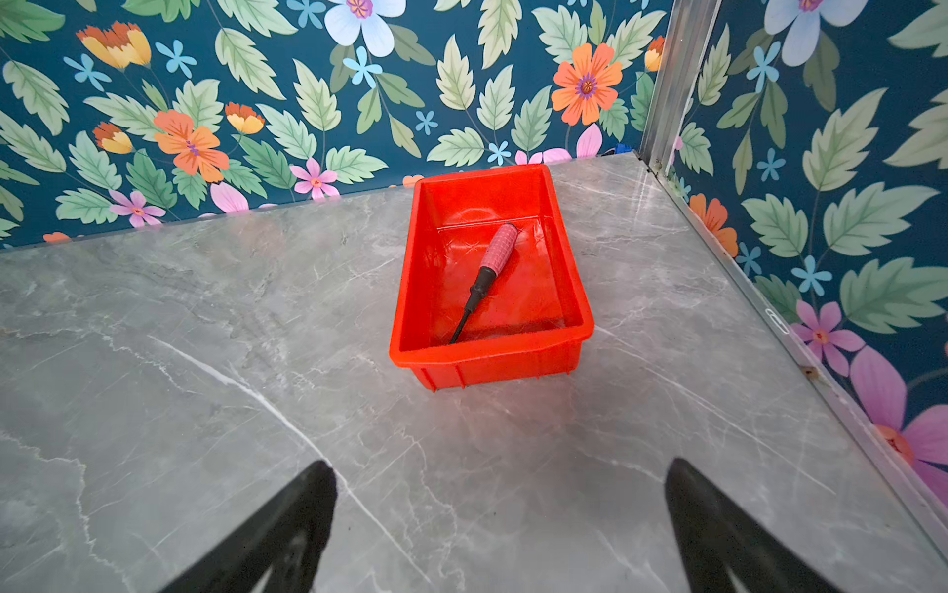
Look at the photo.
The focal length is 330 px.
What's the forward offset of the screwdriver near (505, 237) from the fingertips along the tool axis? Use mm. 245 mm.
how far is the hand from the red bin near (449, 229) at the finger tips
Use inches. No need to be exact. 12 in.
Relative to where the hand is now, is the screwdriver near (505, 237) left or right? Right.
